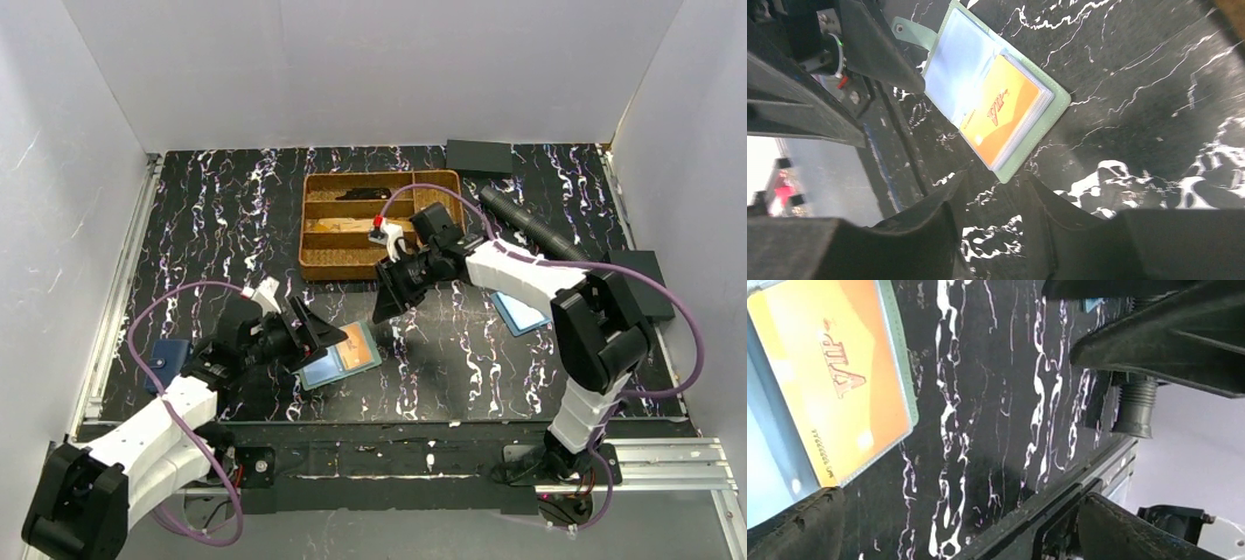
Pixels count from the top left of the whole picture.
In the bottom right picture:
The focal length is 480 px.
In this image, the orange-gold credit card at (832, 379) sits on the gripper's left.
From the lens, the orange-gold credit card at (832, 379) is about 19.0 centimeters away.
